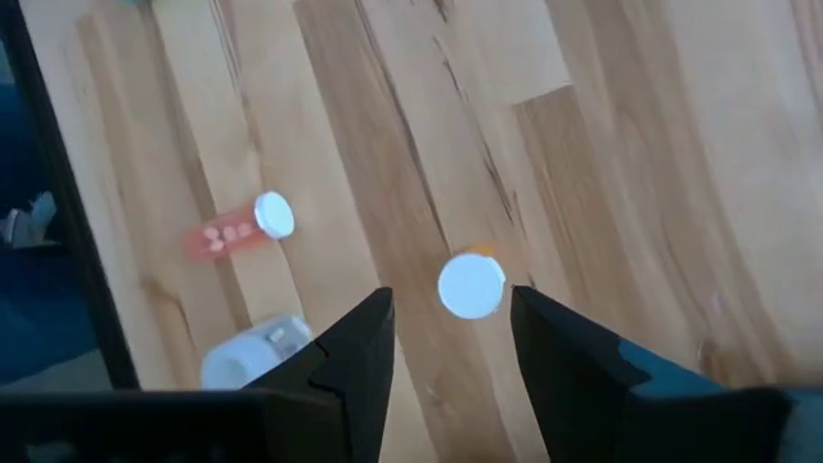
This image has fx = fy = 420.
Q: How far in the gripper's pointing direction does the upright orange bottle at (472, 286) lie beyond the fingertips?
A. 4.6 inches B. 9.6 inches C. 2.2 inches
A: C
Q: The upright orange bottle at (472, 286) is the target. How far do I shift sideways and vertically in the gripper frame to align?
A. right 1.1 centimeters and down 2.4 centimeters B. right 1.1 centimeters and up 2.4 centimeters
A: A
